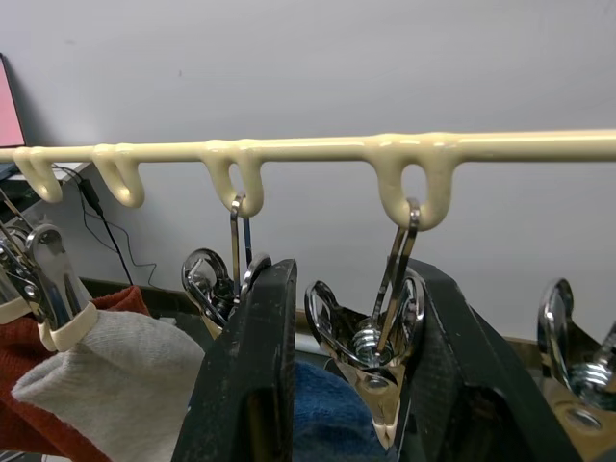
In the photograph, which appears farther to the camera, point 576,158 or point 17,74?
point 17,74

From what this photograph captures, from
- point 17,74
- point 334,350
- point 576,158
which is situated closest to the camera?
point 576,158

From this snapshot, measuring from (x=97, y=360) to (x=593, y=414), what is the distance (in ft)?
0.52

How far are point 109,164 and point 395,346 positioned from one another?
8.7 centimetres

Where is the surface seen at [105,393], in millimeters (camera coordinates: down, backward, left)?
(68, -153, 83)

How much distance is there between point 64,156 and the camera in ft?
0.36

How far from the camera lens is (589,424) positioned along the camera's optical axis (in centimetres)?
8.2

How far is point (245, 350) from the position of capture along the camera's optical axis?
0.07 m

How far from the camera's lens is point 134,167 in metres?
0.10

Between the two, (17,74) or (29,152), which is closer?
(29,152)

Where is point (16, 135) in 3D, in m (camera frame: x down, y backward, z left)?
(-0.231, -0.932, 0.726)

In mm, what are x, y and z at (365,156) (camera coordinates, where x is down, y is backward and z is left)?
(-14, -76, -12)

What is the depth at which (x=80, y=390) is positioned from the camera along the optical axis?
148mm

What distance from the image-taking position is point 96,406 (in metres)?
0.15

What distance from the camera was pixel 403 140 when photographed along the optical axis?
0.234 ft

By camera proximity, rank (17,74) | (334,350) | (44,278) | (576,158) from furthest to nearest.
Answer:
(17,74) → (44,278) → (334,350) → (576,158)

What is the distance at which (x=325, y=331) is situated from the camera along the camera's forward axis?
0.293 ft

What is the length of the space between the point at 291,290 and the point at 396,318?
0.03 metres

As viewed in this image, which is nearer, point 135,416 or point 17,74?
point 135,416

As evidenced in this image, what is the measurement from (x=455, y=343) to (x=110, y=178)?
3.85 inches

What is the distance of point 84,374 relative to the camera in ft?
0.48
